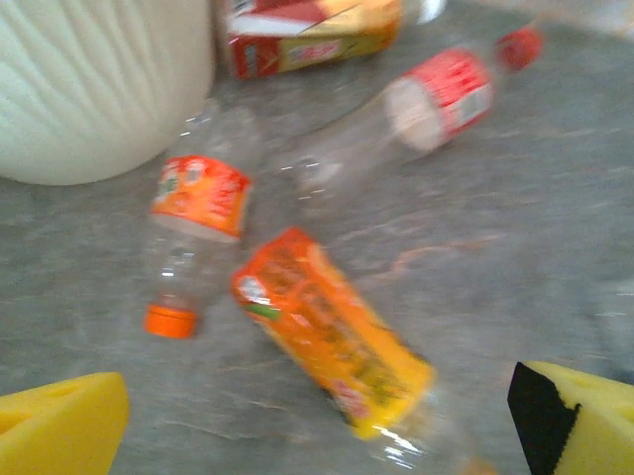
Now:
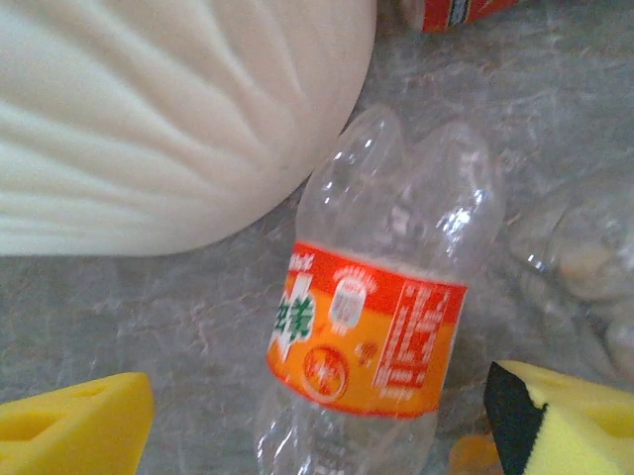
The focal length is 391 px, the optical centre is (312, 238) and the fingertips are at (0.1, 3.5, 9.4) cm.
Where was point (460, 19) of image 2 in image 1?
[253, 74]
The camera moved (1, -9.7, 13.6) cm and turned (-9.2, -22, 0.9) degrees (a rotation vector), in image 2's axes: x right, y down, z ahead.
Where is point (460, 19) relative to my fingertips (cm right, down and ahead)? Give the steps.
Match in image 1: (253, 74)
Lens distortion: small
With the camera's turn undone = (253, 74) rotated by (9.2, 22, -0.9) degrees = (404, -10)
Parallax in x = 404 - 460 = -56 px
Pixels from centre = 404 - 312 = 92 px
Depth = (focal length * move right - pixels from centre * move ahead) / parallax = (391 * 1 - 92 * 13.6) / (-56) = (391 - 1251.2) / (-56) = -860.2 / (-56) = 15.4 cm
Right of the camera: about 5.9 cm
Down from the camera: about -8.8 cm
From the fingertips = (right, down, depth) - fingertips = (5.9, -8.8, 15.4) - (0.1, 3.5, 9.4) = (5.8, -12.3, 6.0) cm
If I closed now, would that point be between the fingertips? no
